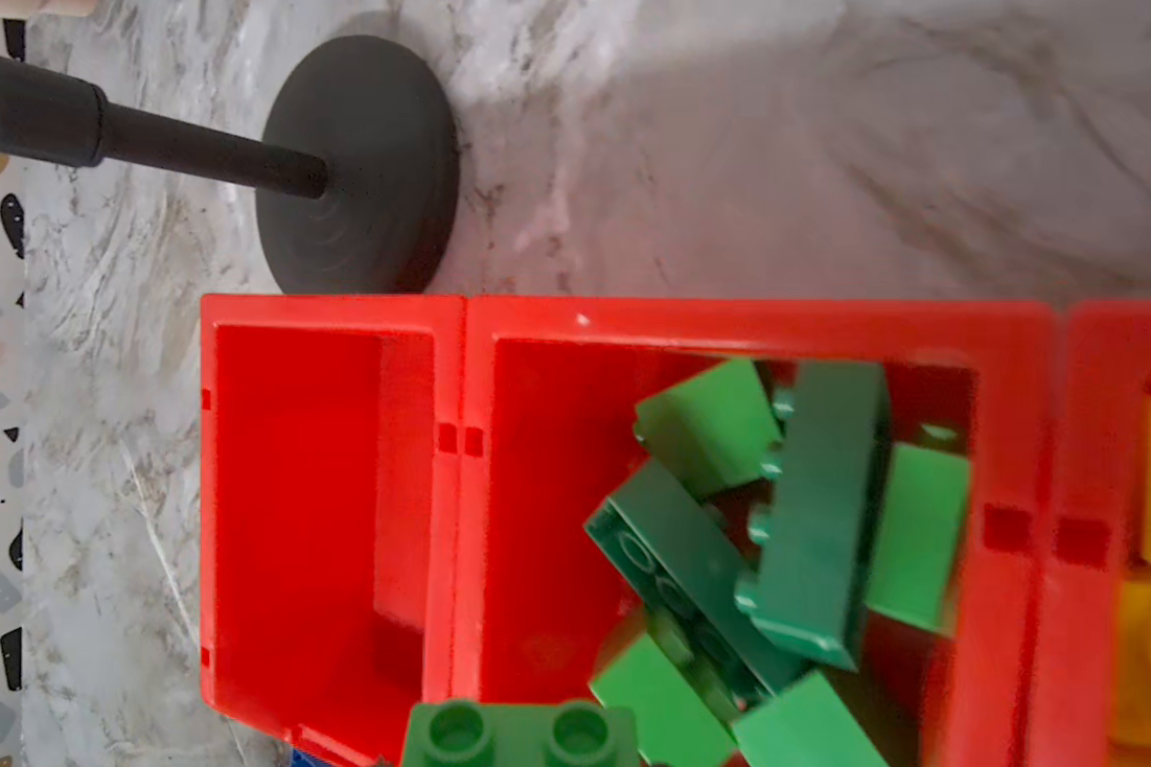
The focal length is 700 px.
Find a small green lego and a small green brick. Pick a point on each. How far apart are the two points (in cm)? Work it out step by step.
Small green lego: pixel (835, 751), depth ≈ 17.2 cm
Small green brick: pixel (925, 494), depth ≈ 15.9 cm
Offset in the image plane ≈ 6.2 cm
Depth offset = 17.2 - 15.9 = 1.3 cm
Total distance = √(offset in the image plane² + depth offset²) = √(6.2² + 1.3²) = 6.3 cm
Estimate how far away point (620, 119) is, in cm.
23.5
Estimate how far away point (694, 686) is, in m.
0.190
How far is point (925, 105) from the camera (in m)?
0.185
